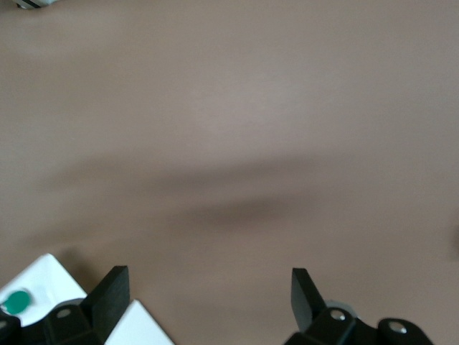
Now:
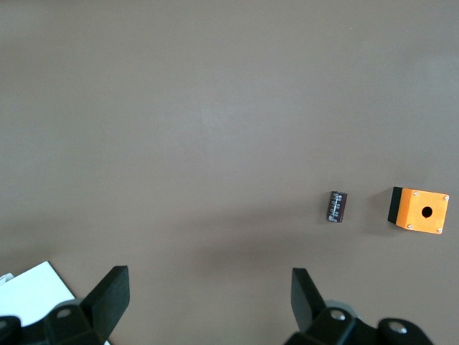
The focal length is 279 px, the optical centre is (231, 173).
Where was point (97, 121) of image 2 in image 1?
[190, 144]
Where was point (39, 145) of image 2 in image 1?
[124, 174]
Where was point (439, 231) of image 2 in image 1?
out of view
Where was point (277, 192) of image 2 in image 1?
[405, 222]
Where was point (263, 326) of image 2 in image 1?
out of view
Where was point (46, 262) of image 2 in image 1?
[138, 301]
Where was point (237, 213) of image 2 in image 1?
[355, 246]
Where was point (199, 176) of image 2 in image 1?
[312, 205]
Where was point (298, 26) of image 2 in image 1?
[445, 14]
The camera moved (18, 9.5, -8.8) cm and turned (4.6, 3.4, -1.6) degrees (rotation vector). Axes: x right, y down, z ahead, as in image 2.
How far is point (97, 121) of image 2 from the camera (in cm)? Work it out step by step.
Match in image 1: (190, 144)
Lens distortion: small
With the camera's turn undone = (190, 144) rotated by (-4.6, -3.4, 1.6) degrees = (174, 165)
Disparity in x = 174 - 97 = 77 px
Pixels from centre = 174 - 231 = -57 px
Depth = (focal length * move right - pixels from centre * move ahead) / disparity = (279 * 18 - (-57) * (-8.8)) / 77 = (5022 - 501.6) / 77 = 4520.4 / 77 = 58.7 cm
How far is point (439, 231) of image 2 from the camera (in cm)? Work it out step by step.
Match in image 1: out of view, so can't triangulate
Depth ~ 52.3 cm
